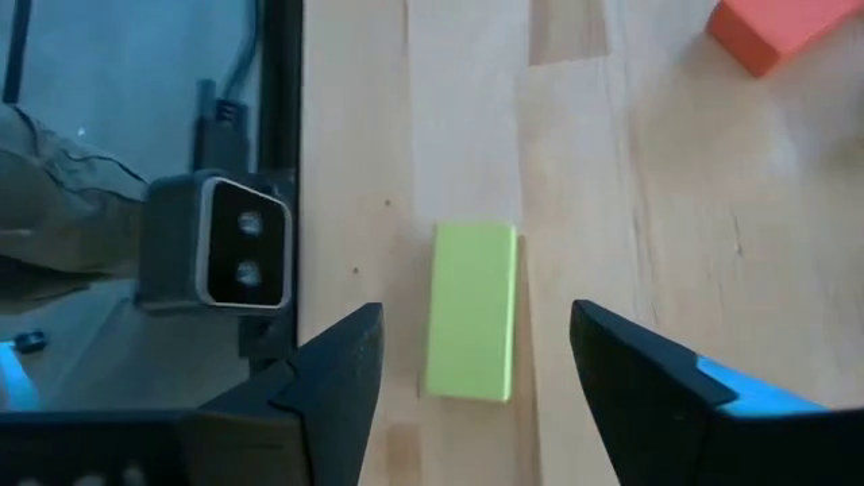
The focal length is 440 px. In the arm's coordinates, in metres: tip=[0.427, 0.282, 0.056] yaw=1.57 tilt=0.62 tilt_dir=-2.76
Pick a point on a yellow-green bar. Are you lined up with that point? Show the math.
Yellow-green bar: at (473, 311)
Going straight down, the gripper lands at: (502, 324)
Error right in the picture: about -0.009 m
Error up in the picture: about 0.004 m
Picture right, in the arm's axes = (cos(yaw), sin(yaw)) = (cos(1.57), sin(1.57)) = (0.001, 1.000)
Picture up, in the arm's axes = (-sin(yaw), cos(yaw)) = (-1.000, 0.001)
Move = error right * picture right + error up * picture up = -0.009 * (0.001, 1.000) + 0.004 * (-1.000, 0.001) = (-0.004, -0.009) m
Target = tip + move = (0.427, 0.282) + (-0.004, -0.009) = (0.423, 0.273) m
Length of the move = sqrt((-0.004)^2 + (-0.009)^2) = 0.010 m
Lined up (within 0.02 m)? 0.010 < 0.02, so yes
